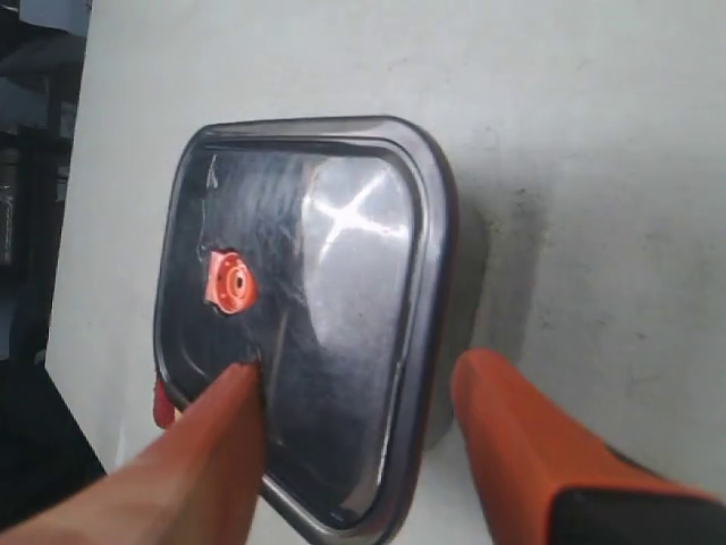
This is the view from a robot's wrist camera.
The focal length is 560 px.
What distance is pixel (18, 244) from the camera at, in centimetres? 185.4
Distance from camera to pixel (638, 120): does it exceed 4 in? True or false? True
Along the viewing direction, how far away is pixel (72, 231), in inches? 32.0
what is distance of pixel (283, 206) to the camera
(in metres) 0.229
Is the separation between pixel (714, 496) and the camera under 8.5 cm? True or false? False
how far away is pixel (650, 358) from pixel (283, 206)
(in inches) 5.7
